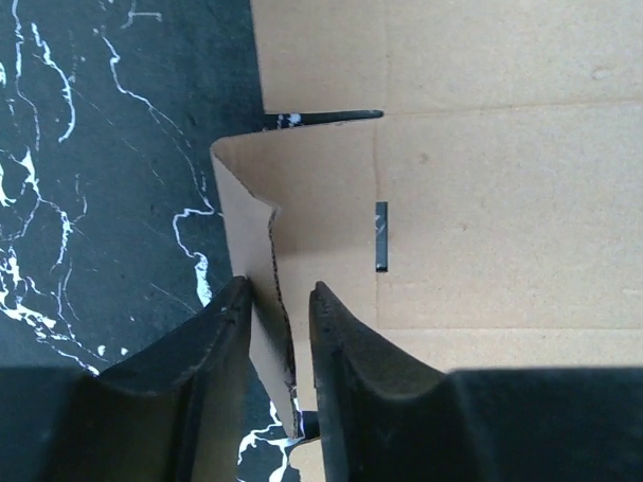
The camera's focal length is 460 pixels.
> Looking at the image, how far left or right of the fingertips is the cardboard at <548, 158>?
Best guess: 87 mm right.
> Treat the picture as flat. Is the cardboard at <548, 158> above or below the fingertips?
In the picture, the cardboard at <548, 158> is above the fingertips.
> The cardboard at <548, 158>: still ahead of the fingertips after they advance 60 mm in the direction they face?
no
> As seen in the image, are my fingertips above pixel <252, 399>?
Yes.
